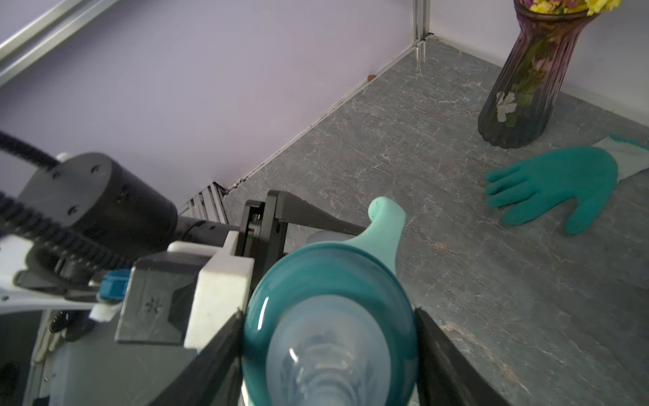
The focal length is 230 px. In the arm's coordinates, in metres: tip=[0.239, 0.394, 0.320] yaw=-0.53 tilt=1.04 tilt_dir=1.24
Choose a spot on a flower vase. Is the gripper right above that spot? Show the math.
Flower vase: at (517, 110)
Going straight down, the gripper lands at: (327, 327)
Error right in the picture: about 0.239 m
Error up in the picture: about 0.293 m
Picture right, in the arm's axes = (cos(yaw), sin(yaw)) = (cos(-0.53), sin(-0.53)) = (0.863, -0.506)
Picture up, in the arm's axes = (-sin(yaw), cos(yaw)) = (0.506, 0.863)
Move = error right * picture right + error up * picture up = 0.239 * (0.863, -0.506) + 0.293 * (0.506, 0.863) = (0.355, 0.132) m
Goal = tip + move = (0.239, 0.394) + (0.355, 0.132) = (0.594, 0.526) m
Distance to move = sqrt(0.355^2 + 0.132^2) = 0.379 m
Lined up (within 0.02 m)? 0.379 >= 0.02, so no
